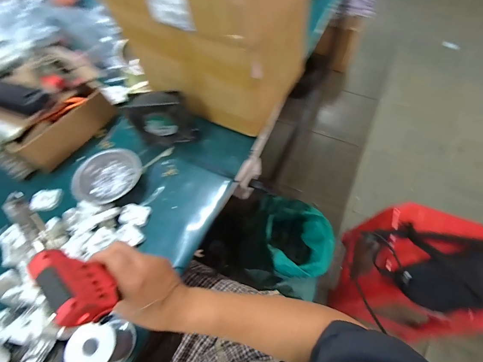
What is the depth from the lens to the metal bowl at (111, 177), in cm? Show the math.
Edges: (72, 195), (140, 158)
True span parallel to the image plane ~ 16.4 cm
Span in the image = sqrt((140 - 72)**2 + (195 - 158)**2) = 77 px
Focal length ~ 260 px
Depth = focal length * true span / span in the image = 260 * 16.4 / 77 = 55.4 cm
